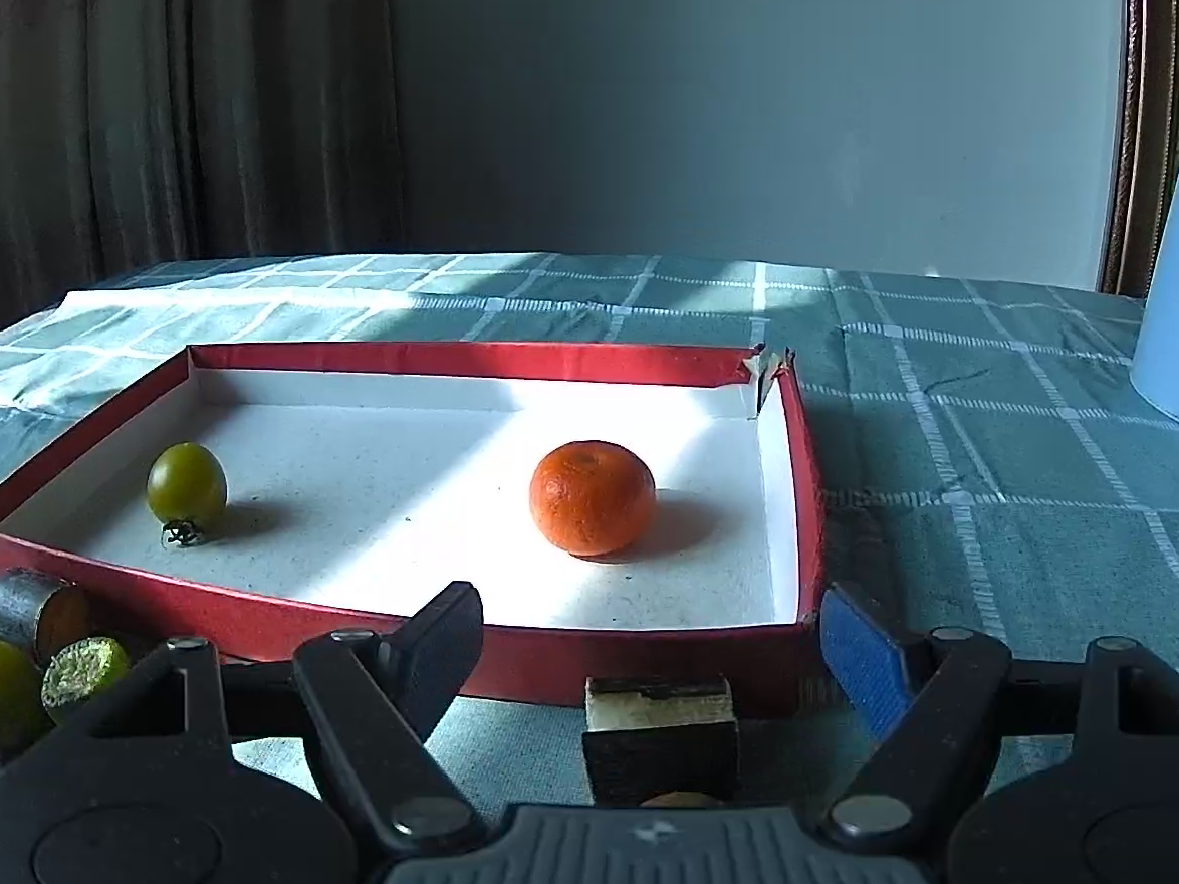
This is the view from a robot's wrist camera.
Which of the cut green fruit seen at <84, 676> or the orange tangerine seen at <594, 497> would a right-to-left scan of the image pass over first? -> The orange tangerine.
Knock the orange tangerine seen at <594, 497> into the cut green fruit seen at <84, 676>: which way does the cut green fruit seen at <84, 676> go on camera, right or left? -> Left.
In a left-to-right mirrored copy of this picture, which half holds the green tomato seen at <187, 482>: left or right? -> Right.
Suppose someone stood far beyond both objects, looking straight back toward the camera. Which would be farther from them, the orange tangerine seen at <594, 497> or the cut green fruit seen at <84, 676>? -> The cut green fruit.
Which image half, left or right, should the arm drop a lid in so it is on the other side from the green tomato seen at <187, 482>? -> Right.
